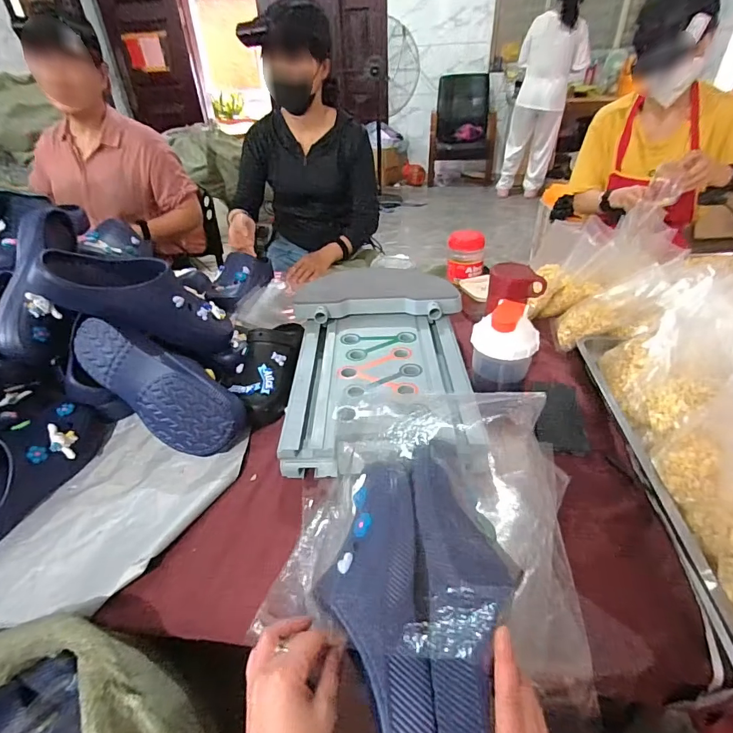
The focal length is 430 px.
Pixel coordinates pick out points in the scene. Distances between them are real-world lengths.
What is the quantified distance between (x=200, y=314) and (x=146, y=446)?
9.86 inches

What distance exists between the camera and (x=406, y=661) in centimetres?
35.2

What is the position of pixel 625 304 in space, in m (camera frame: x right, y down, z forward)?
(0.518, -0.124, 0.850)

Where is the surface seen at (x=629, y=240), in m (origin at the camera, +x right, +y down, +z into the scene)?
(0.543, -0.260, 0.879)

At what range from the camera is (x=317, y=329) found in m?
0.88

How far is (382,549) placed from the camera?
1.377ft

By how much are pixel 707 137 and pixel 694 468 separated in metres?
1.22

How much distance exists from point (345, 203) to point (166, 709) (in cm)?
135.4

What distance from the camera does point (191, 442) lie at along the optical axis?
68.1 cm

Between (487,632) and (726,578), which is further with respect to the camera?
(726,578)

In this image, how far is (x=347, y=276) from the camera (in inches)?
34.57

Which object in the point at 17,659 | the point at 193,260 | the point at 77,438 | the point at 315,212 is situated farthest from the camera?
the point at 193,260

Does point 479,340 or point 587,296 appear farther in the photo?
point 587,296

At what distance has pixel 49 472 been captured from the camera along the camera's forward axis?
63.5 cm

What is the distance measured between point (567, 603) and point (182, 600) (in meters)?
0.44

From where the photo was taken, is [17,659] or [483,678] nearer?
[483,678]

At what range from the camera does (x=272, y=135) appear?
1319mm

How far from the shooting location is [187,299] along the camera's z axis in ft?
2.52

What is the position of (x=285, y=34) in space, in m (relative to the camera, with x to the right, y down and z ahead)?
(-0.208, -0.853, 1.094)

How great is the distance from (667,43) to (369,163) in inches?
32.64

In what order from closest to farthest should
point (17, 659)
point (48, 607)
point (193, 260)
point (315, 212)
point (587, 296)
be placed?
point (17, 659) → point (48, 607) → point (587, 296) → point (315, 212) → point (193, 260)

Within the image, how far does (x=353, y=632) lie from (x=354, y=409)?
1.088 feet

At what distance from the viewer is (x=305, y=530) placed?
0.55 metres
